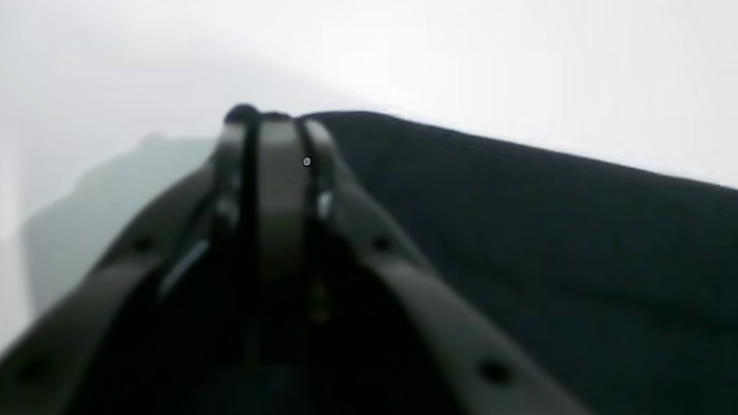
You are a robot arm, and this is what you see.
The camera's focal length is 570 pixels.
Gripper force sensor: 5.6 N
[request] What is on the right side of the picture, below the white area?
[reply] It is a piece of dark, nearly black fabric.
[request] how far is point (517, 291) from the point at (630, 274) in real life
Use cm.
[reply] 3.7
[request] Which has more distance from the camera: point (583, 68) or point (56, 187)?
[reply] point (583, 68)
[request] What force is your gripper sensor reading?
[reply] 5.6 N.
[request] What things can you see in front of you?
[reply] I can see my gripper, a piece of dark cloth and a pale white surface.
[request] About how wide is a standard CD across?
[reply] A standard CD is about 12 centimetres across.
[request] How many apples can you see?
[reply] None.
